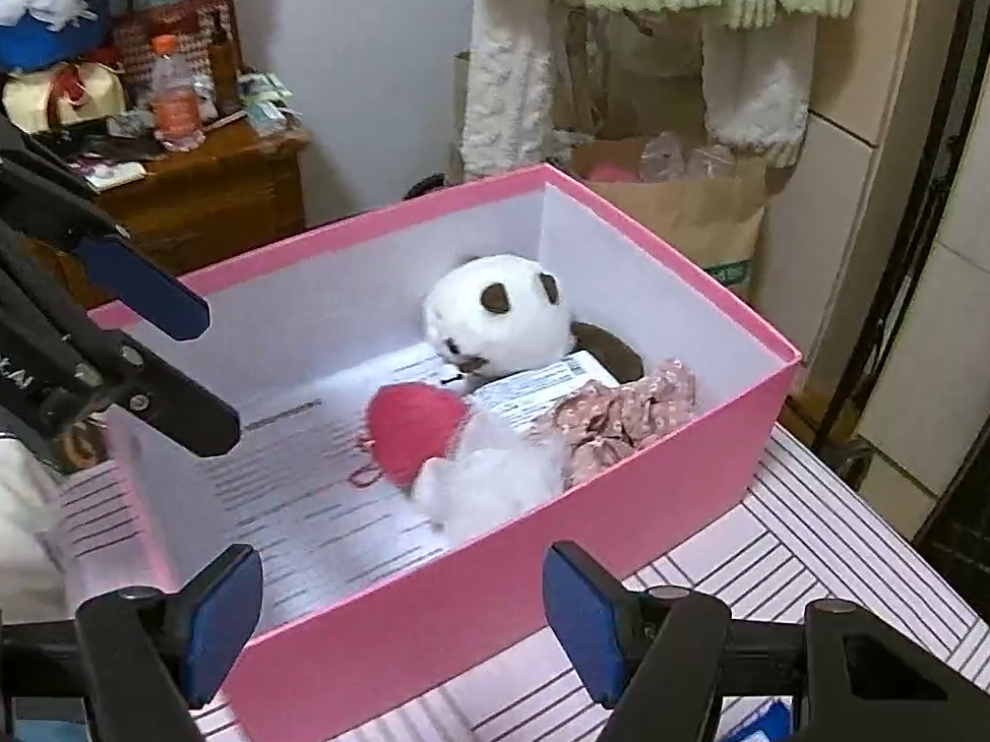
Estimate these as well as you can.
Which way would a fan aimed from the pink floral scrunchie at the red fluffy ball push the air, left or right as seen by the camera?
=> left
To slide the pink floral scrunchie away from the red fluffy ball, which way do I push it, left or right, from the camera's view?
=> right
